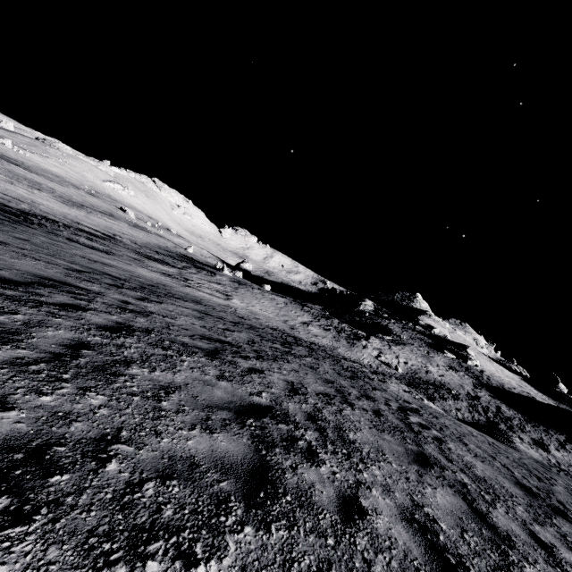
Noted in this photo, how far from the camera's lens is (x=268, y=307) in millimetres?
27641

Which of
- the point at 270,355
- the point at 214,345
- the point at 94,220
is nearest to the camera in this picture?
the point at 214,345

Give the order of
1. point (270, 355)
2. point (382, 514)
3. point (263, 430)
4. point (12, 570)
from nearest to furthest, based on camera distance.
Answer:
point (12, 570) → point (382, 514) → point (263, 430) → point (270, 355)

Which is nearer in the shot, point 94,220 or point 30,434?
point 30,434

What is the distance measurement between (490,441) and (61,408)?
16.9 meters

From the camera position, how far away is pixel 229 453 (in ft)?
10.5

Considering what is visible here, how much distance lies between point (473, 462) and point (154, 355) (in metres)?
8.78

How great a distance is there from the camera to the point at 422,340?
49.0 metres

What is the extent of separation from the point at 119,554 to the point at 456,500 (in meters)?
5.38

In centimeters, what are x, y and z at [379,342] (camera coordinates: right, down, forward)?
(1105, 672, 3384)

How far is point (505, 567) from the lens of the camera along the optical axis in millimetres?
3434

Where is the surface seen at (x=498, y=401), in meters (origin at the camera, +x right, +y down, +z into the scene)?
(20.78, 11.33, 28.00)

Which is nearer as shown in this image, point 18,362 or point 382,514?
point 18,362

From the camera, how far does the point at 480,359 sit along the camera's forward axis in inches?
2073

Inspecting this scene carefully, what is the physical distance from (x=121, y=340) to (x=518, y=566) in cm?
656

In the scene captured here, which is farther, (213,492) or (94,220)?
(94,220)

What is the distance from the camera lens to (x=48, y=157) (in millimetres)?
75125

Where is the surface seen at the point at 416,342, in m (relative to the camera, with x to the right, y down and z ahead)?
(20.72, 8.98, 45.25)

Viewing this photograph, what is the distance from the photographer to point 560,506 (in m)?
7.64

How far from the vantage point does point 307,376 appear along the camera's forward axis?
9.09 meters

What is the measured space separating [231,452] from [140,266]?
17471mm

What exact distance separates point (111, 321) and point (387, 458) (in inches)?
235

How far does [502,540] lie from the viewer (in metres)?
4.14
